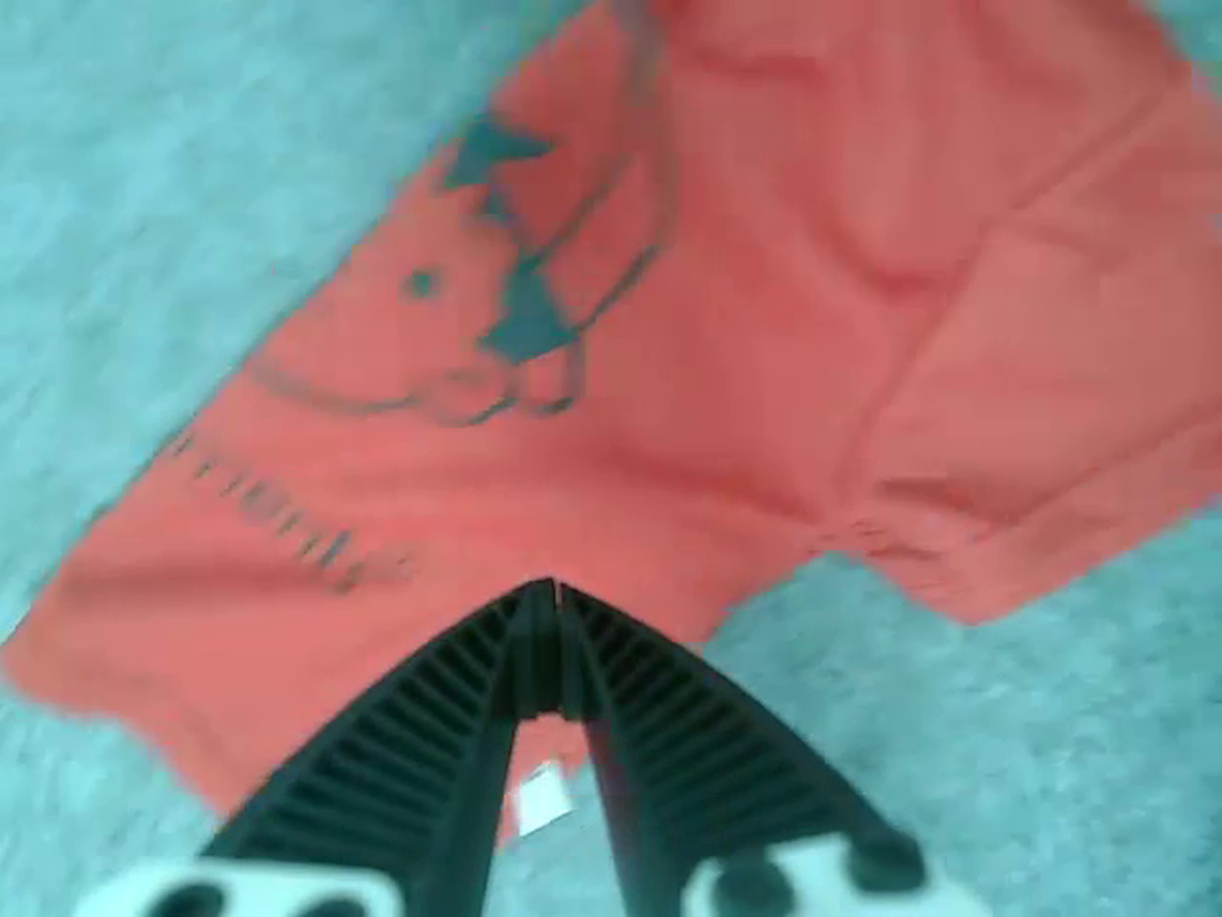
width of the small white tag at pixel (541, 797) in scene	0.6 inches
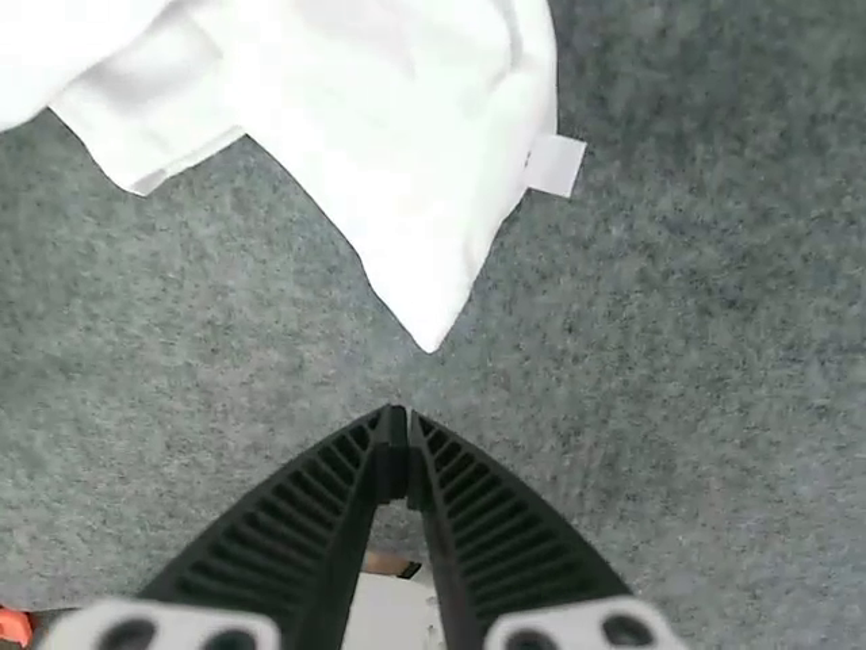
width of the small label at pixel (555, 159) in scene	0.6 inches
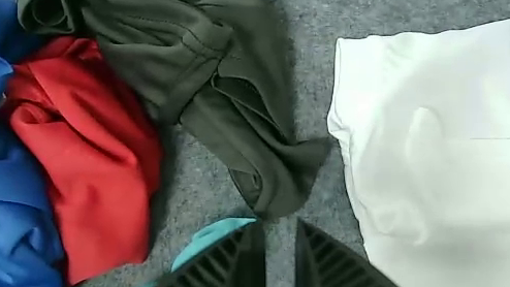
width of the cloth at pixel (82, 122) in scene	2.6 inches
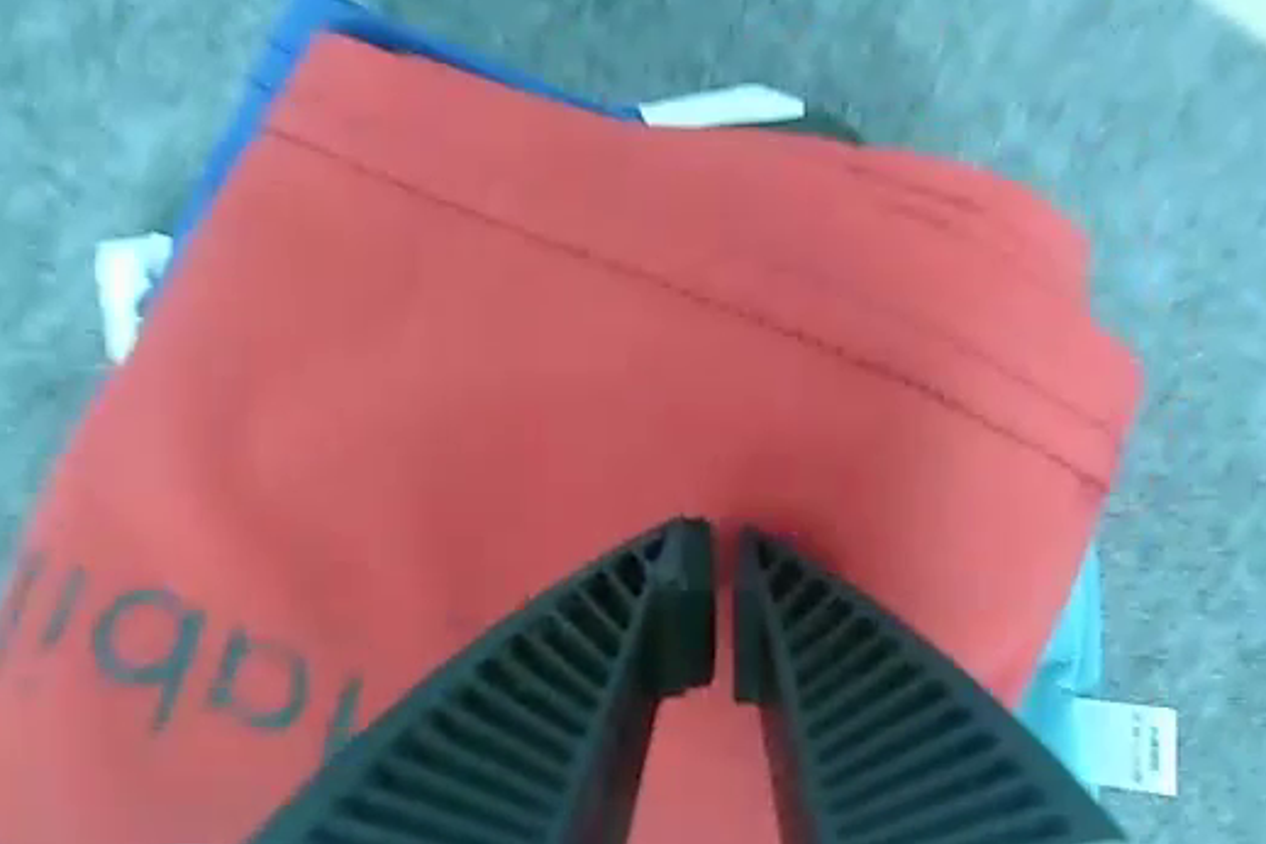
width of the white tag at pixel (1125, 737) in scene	0.7 inches
